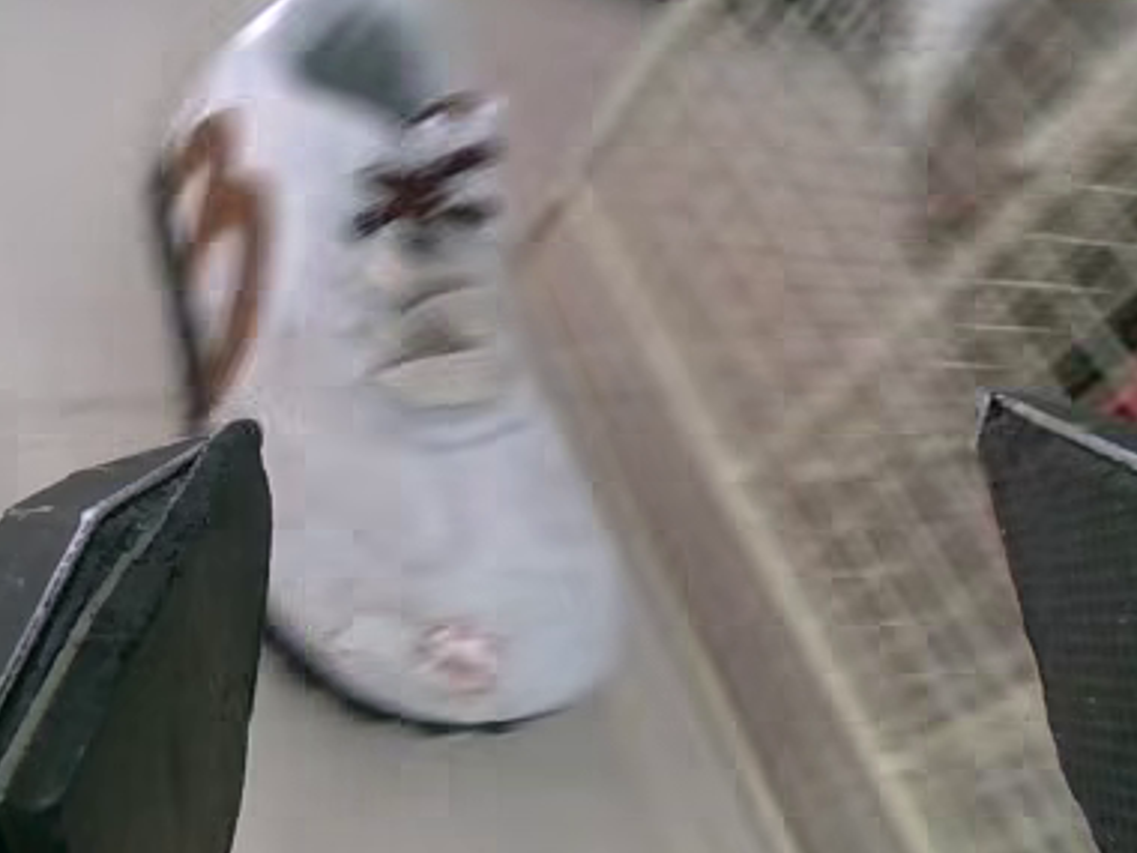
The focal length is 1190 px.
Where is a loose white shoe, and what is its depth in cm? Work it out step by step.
Location: (390, 429)
Edge pixels: (182, 406), (510, 324)
Apparent size = sqrt((510 - 182)^2 + (406 - 324)^2) = 338 px
True size ≈ 7.4 cm
Distance = focal length * true size / apparent size = 1190 * 7.4 / 338 = 26.1 cm
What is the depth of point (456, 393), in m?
0.26
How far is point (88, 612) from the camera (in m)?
0.07
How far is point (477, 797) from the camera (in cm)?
22.1
